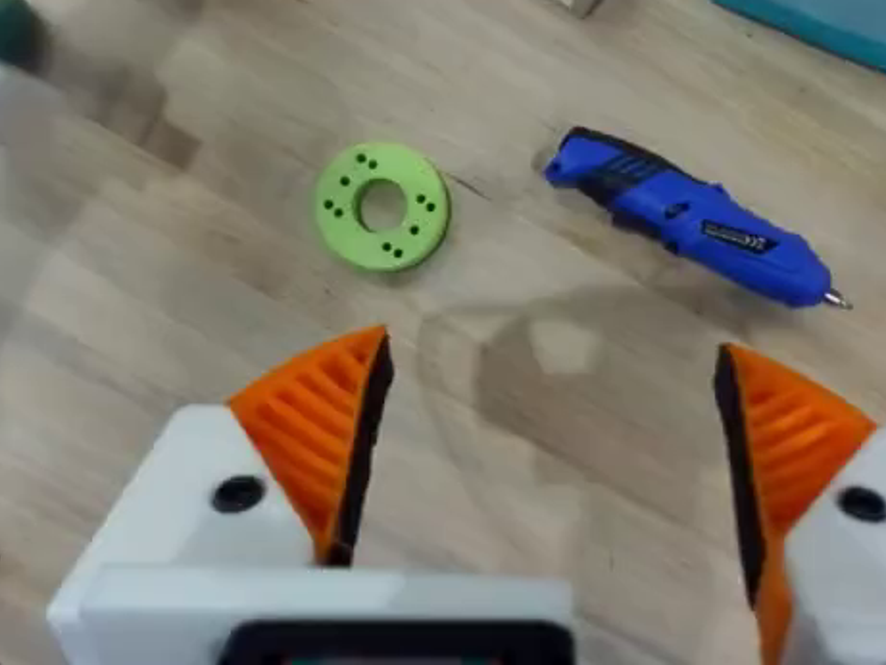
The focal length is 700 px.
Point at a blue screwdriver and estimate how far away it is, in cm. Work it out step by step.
Position in the image: (662, 202)
Opposite edges: (558, 153), (830, 283)
Size in the image = √((830 − 558)² + (283 − 153)²) = 301 px
Real size ≈ 19.8 cm
Distance = focal length × real size ÷ size in the image = 700 × 19.8 ÷ 301 = 46.0 cm
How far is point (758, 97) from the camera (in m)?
0.501
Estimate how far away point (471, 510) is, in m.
0.498
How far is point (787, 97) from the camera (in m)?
0.501
